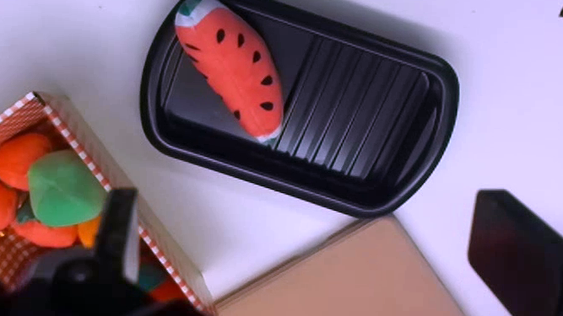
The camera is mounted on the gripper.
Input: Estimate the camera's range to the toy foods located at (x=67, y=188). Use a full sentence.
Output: As far as I can tell, the toy foods located at (x=67, y=188) are 464 mm from the camera.
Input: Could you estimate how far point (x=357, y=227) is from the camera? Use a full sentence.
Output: The image puts point (x=357, y=227) at a depth of 586 mm.
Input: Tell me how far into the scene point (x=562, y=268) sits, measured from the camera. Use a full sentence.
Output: From where the picture was taken, point (x=562, y=268) is about 136 mm away.
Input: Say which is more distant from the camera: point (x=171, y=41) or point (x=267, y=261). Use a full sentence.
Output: Of point (x=171, y=41) and point (x=267, y=261), the one with the larger depth is point (x=267, y=261).
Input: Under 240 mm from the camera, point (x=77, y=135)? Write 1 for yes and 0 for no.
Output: 0
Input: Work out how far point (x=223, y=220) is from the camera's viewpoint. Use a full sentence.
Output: From the lens, point (x=223, y=220) is about 583 mm away.
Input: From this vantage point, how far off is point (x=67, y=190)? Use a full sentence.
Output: In this image, the depth of point (x=67, y=190) is roughly 464 mm.
